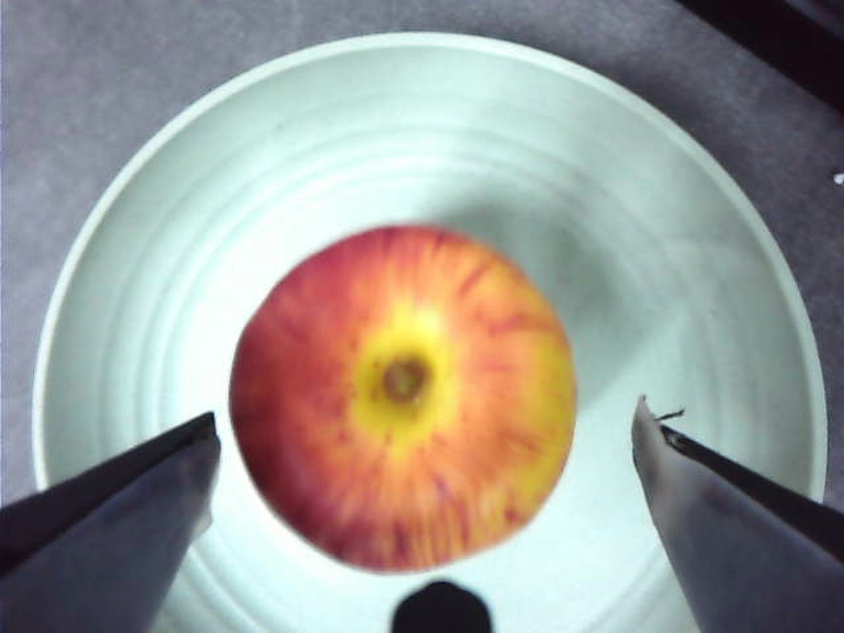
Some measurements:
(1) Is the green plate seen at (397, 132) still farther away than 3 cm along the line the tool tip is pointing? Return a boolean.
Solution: true
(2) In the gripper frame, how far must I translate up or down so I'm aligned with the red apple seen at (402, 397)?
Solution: up by 2.1 cm
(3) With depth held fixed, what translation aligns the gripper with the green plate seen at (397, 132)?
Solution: left by 1.0 cm and up by 6.0 cm
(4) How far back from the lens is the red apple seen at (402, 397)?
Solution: 10.5 cm
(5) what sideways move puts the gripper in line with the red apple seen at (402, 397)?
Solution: left by 0.5 cm
